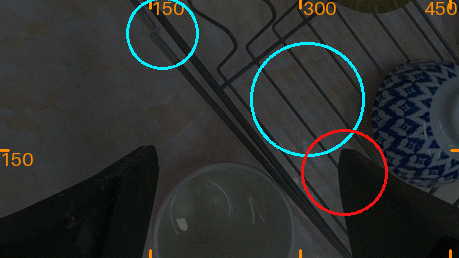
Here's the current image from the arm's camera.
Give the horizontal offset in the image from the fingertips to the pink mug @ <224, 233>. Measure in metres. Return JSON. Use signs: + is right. {"right_m": -0.016}
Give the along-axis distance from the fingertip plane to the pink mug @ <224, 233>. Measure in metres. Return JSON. {"answer_m": 0.043}
